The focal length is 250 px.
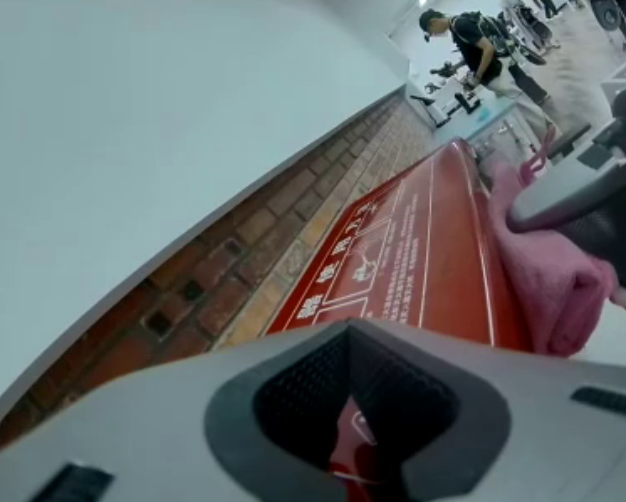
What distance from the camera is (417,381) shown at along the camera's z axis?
0.08 meters

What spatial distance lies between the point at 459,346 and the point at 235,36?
88.2 cm

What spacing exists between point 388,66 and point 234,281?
2565 mm

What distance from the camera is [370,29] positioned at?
7.483 feet

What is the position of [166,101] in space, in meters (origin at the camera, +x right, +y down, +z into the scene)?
(-0.261, -0.243, 0.362)

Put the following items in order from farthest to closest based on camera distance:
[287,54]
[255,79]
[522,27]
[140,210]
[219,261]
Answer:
[522,27] → [287,54] → [255,79] → [219,261] → [140,210]

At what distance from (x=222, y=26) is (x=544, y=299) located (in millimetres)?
924

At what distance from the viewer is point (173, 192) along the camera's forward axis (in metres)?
0.32

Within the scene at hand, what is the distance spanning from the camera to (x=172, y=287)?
40.9 cm

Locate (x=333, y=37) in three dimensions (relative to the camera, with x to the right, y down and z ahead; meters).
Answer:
(0.097, -1.346, 1.250)

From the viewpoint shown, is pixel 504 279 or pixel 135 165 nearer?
pixel 504 279

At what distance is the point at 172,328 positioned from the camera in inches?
15.18

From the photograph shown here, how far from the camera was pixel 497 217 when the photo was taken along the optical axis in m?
0.15

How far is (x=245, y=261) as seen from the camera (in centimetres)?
51.6

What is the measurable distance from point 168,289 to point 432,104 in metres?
3.32

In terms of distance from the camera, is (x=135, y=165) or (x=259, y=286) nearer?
(x=135, y=165)

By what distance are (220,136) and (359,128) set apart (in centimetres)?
97.0

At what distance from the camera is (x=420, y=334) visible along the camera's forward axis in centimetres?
9.4

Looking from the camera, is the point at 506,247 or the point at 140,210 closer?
the point at 506,247

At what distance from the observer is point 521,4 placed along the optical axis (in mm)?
1921

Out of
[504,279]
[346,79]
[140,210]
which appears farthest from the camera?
[346,79]

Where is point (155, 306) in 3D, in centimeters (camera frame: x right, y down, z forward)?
(-24.8, 9.5, 38.2)

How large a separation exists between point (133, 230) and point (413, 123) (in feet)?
8.07
